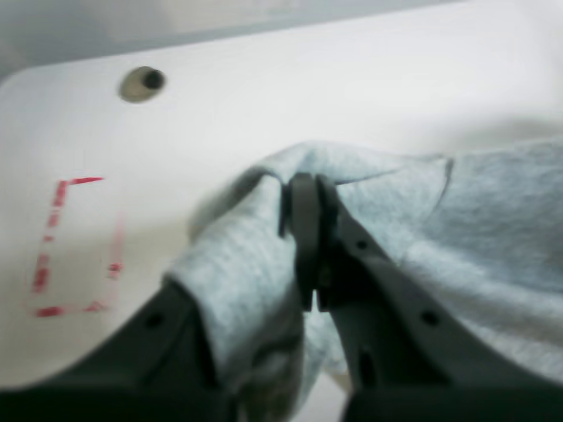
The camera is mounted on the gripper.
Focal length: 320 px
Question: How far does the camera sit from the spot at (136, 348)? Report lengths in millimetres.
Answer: The spot at (136, 348) sits about 58 millimetres away.

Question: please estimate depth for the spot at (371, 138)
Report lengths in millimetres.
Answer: 375 millimetres.

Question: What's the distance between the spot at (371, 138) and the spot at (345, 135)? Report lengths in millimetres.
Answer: 32 millimetres or so.

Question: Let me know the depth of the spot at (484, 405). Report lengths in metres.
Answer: Roughly 0.037 metres.

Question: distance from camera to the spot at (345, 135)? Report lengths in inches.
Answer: About 15.1 inches from the camera.

